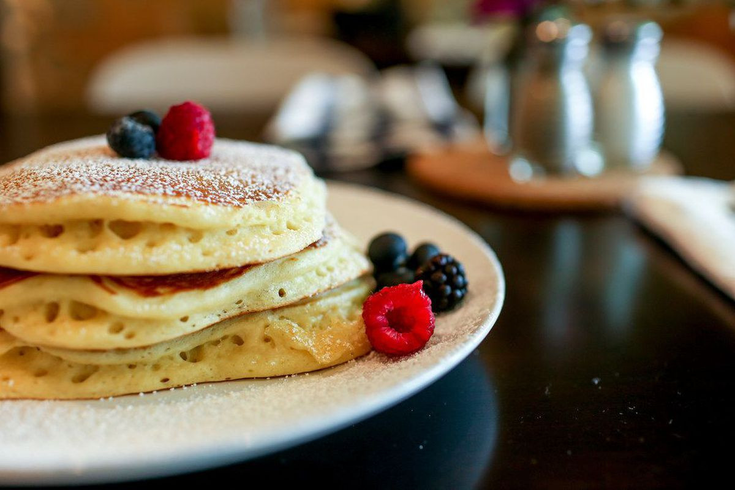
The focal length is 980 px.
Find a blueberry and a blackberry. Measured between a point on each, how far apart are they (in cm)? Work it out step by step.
Blueberry: pixel (131, 138), depth ≈ 34.5 cm
Blackberry: pixel (443, 281), depth ≈ 34.3 cm
Gap across the image ≈ 12.1 cm
Depth gap = 34.5 - 34.3 = 0.2 cm
Total distance = √(gap across the image² + depth gap²) = √(12.1² + 0.2²) = 12.1 cm
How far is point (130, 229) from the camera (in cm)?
31.8
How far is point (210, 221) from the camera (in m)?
0.314
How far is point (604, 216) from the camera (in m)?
0.489
